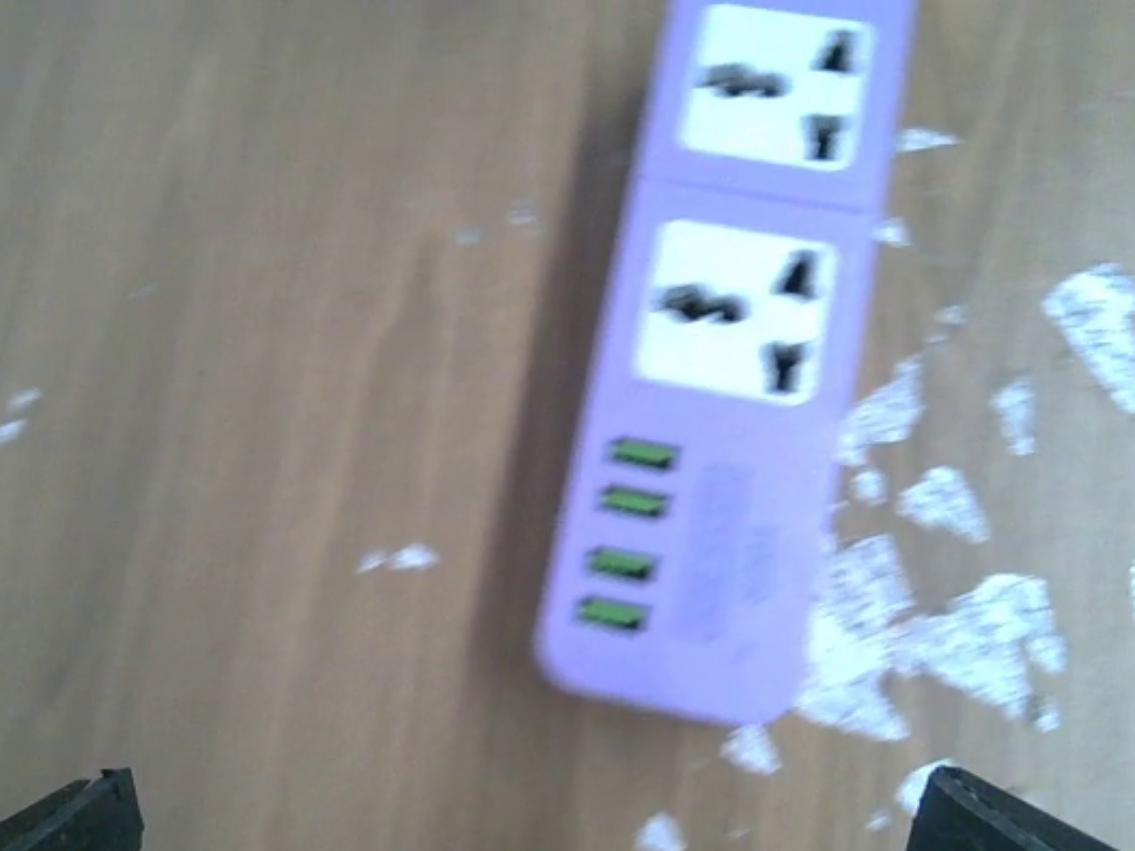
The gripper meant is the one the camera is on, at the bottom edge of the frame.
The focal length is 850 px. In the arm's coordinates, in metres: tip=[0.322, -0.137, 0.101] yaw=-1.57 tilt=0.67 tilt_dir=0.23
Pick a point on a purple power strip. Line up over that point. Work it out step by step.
Purple power strip: at (701, 485)
Where the gripper would land: (598, 766)
Gap right in the image ≈ 0.024 m
Gap up in the image ≈ 0.054 m
Image right, in the arm's axes = (cos(yaw), sin(yaw)) = (cos(-1.57), sin(-1.57)) = (0.001, -1.000)
Image up, in the arm's axes = (-sin(yaw), cos(yaw)) = (1.000, 0.001)
Move = gap right × image right + gap up × image up = 0.024 × (0.001, -1.000) + 0.054 × (1.000, 0.001) = (0.054, -0.024) m
New position = tip + move = (0.322, -0.137) + (0.054, -0.024) = (0.376, -0.161) m
Length of the move = √(0.054² + (-0.024)²) = 0.059 m
Already lined up (within 0.02 m)? 0.059 ≥ 0.02, so no
